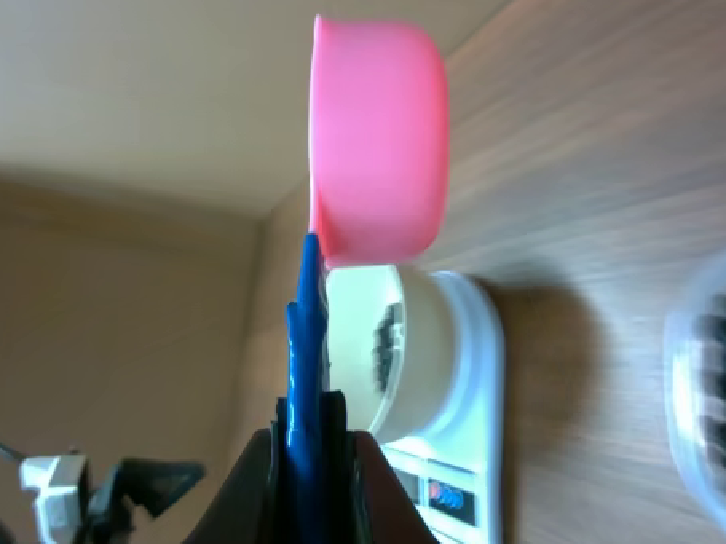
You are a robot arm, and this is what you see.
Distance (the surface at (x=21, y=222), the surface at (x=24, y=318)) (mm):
200
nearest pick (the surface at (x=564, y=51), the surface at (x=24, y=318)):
surface at (x=564, y=51)
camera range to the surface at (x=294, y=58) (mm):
604
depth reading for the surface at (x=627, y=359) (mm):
322
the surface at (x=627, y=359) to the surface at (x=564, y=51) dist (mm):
243
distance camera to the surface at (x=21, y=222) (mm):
1011
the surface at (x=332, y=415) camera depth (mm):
87
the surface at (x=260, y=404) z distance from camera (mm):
958
